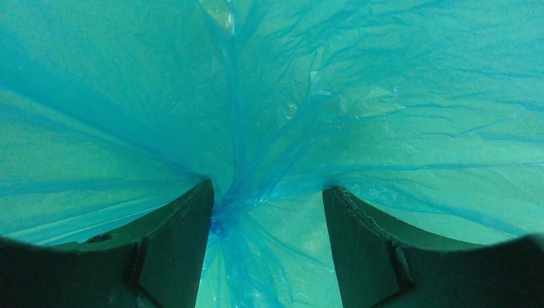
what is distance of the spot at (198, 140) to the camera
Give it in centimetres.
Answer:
14.8
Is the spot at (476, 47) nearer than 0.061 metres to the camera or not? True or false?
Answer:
false
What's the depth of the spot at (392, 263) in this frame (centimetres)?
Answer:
6.6
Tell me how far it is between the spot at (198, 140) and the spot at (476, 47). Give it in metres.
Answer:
0.146
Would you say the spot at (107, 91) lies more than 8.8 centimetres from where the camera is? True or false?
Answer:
true
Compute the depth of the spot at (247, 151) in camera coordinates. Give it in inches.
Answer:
5.9
